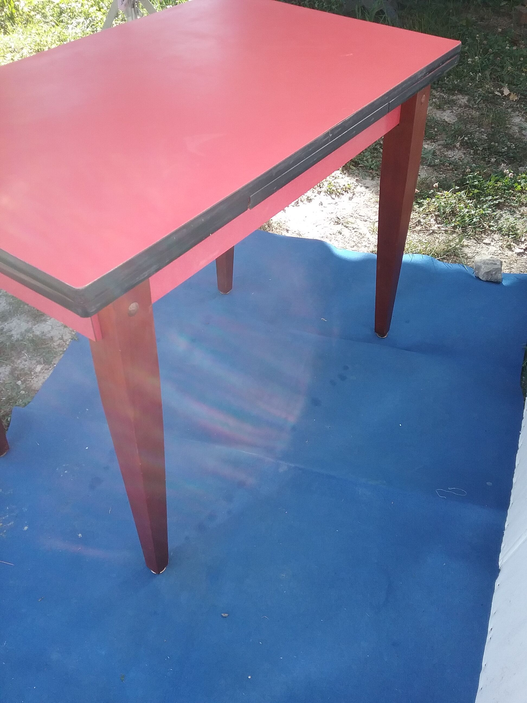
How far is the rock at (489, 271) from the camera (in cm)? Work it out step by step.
Edge pixels: (474, 269), (501, 269)
Real size ~ 8.6 cm
Size in pixels = 501 - 474 = 27 px
Focal length ~ 630 px
Depth = focal length * real size / size in pixels = 630 * 8.6 / 27 = 200.7 cm
